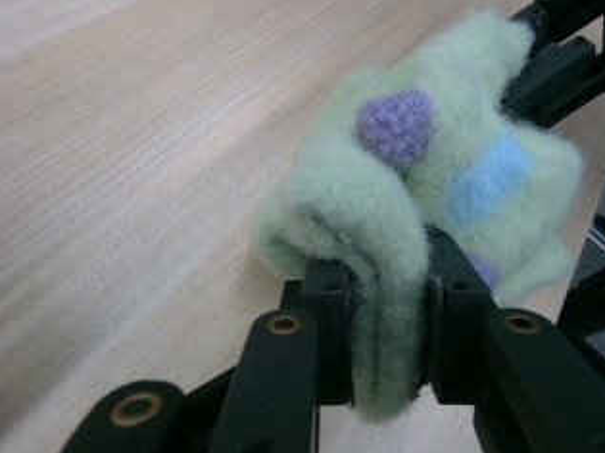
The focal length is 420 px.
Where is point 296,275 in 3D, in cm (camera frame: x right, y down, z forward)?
(-0.1, 1.3, 10.8)

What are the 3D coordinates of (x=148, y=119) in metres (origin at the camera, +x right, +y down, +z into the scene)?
(-0.047, -0.033, 0.134)

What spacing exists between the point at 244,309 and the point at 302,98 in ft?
0.267

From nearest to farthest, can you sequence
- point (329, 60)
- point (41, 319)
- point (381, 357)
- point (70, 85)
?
1. point (381, 357)
2. point (41, 319)
3. point (70, 85)
4. point (329, 60)

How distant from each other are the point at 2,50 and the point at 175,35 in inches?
1.96

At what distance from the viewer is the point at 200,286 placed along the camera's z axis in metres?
0.119

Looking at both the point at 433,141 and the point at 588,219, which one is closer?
the point at 433,141

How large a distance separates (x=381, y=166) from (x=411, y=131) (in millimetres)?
18

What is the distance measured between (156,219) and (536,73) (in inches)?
4.71

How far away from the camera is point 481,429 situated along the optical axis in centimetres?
6.9

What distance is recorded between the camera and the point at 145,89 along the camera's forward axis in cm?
13.8

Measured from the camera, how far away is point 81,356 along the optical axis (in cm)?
10.5

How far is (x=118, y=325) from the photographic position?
109mm

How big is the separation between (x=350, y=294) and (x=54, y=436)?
0.244 feet

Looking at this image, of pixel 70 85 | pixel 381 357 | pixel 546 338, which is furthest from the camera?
pixel 70 85

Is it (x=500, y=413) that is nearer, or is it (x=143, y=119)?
(x=500, y=413)

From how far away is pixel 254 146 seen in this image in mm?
142

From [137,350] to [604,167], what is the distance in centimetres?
22.0

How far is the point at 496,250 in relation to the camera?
0.101 metres

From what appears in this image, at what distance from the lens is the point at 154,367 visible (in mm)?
108

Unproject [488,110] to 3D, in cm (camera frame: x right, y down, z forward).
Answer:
(5.0, -3.1, 10.8)

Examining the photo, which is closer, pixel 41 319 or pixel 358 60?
pixel 41 319

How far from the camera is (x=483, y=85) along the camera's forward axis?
0.359 feet
